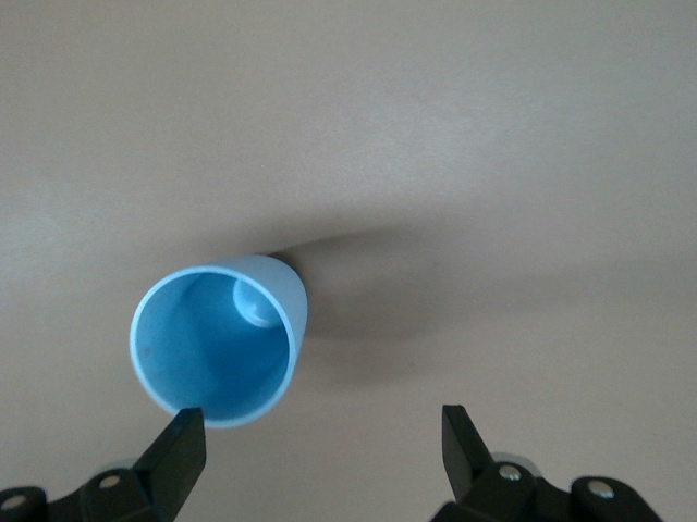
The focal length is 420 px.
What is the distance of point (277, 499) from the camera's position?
1.074 ft

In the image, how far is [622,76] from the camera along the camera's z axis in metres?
0.27

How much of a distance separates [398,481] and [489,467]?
0.783ft

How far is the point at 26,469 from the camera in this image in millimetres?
334

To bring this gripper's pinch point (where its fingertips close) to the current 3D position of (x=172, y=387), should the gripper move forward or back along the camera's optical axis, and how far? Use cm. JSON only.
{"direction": "forward", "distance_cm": 4.8}

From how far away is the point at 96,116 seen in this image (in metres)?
0.29

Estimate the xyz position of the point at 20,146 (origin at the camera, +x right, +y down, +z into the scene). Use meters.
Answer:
(-0.233, -0.082, 0.294)

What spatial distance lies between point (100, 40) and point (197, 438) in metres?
0.28

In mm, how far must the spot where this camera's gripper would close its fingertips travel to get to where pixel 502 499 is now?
82

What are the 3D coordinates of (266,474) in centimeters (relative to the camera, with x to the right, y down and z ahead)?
(-6.6, 16.4, 32.4)

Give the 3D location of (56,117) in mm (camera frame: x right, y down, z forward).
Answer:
(-205, -101, 290)

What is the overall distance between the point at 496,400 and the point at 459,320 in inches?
2.65

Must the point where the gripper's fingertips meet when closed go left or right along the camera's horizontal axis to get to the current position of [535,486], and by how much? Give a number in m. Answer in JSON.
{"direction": "right", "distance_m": 0.055}

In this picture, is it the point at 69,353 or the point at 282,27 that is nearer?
the point at 282,27

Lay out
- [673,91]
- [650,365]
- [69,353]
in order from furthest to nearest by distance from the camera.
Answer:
[69,353] → [650,365] → [673,91]

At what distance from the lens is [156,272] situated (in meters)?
0.30

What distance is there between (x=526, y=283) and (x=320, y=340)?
15.1 cm

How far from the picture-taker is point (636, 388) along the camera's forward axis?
0.980 feet

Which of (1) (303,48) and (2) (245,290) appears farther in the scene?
(2) (245,290)

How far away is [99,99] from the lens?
0.940ft

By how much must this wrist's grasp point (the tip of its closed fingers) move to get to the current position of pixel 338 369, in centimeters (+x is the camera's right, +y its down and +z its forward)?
(0.1, 1.8, 14.5)

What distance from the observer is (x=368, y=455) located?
317 mm

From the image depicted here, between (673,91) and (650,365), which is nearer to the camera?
(673,91)

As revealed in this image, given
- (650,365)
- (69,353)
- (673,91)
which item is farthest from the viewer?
(69,353)

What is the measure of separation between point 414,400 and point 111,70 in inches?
12.34

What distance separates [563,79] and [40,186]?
365 mm

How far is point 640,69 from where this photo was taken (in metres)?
0.27
